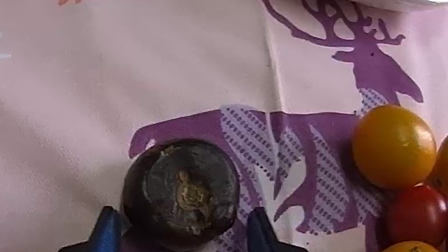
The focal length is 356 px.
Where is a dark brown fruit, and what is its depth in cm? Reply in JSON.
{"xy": [179, 192], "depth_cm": 11.5}
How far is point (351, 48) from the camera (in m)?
0.183
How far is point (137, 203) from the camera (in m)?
0.112
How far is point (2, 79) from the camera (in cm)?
15.0
